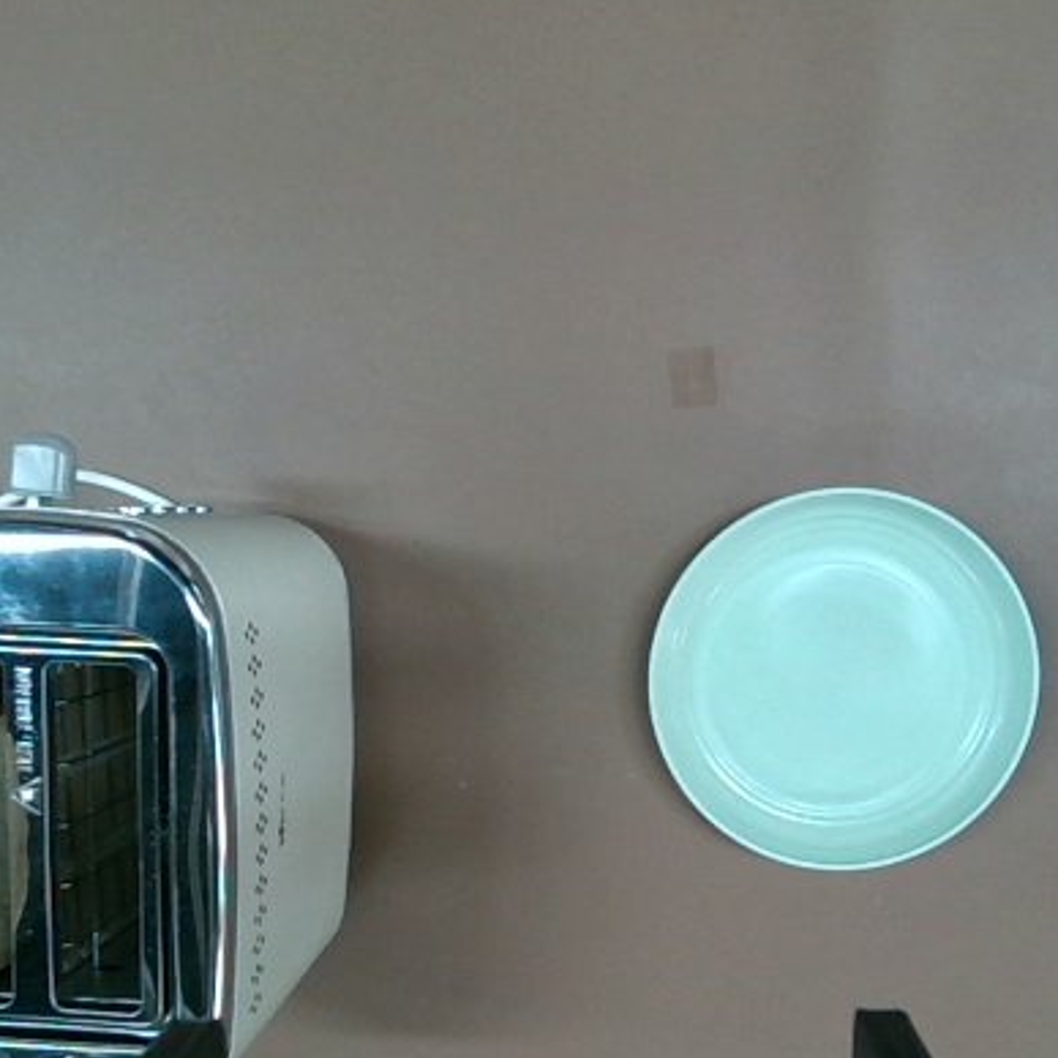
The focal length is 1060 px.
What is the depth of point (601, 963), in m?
0.590
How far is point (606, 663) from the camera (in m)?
0.569
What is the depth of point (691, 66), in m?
0.529
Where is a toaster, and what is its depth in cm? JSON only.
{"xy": [159, 642], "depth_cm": 38.9}
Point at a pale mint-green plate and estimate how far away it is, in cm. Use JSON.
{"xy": [843, 666], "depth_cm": 55.5}
